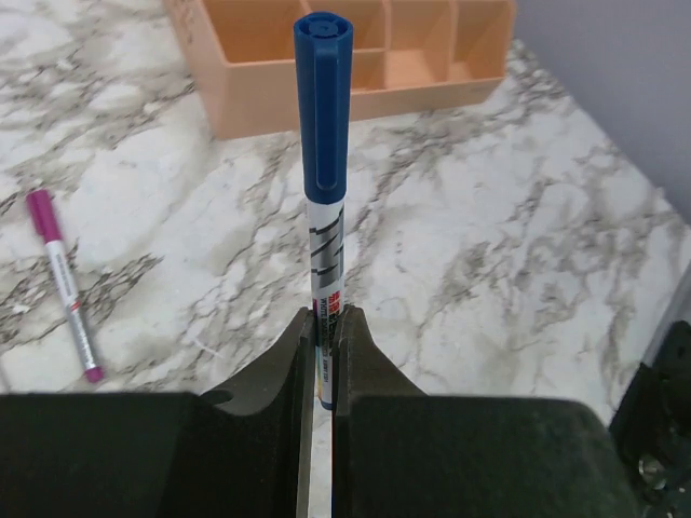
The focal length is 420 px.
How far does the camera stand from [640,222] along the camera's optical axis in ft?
1.75

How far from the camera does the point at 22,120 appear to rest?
0.32m

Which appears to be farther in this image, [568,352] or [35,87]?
[568,352]

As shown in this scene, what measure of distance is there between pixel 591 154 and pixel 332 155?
561mm

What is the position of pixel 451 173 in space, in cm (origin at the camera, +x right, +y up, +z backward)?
(10.9, 9.7, -44.9)

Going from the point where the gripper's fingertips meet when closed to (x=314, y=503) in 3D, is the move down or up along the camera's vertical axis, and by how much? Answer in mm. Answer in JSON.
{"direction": "down", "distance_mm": 34}

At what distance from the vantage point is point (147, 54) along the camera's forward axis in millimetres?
373

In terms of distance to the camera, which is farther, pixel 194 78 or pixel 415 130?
pixel 415 130

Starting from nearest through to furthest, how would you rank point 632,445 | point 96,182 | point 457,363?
point 96,182 → point 457,363 → point 632,445

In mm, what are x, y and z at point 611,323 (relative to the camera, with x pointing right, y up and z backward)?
(284, -63, -454)

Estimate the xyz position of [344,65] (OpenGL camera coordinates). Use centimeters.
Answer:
(-0.1, 4.1, -8.7)

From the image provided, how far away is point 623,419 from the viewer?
0.41m

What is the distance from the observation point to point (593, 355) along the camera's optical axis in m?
0.43

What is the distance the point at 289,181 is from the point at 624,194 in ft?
1.44

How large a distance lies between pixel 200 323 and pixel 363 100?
9.78 inches

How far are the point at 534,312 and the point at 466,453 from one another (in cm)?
43.0

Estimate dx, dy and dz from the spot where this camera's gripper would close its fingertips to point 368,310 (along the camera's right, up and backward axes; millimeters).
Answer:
(23, -20, -211)

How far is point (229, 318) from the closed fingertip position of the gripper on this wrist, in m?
0.19

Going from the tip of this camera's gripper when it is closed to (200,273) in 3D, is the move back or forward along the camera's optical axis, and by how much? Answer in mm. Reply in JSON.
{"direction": "forward", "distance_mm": 173}

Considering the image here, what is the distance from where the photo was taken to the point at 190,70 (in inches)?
14.94

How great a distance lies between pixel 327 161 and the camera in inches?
3.92

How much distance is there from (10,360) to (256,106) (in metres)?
0.25

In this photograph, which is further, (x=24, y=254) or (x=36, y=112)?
(x=36, y=112)

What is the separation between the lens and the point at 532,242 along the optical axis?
45.4 cm

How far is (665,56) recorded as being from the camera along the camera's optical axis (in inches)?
20.15

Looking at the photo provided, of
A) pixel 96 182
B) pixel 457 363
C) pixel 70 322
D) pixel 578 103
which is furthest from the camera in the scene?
pixel 578 103

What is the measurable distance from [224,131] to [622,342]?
45.4cm
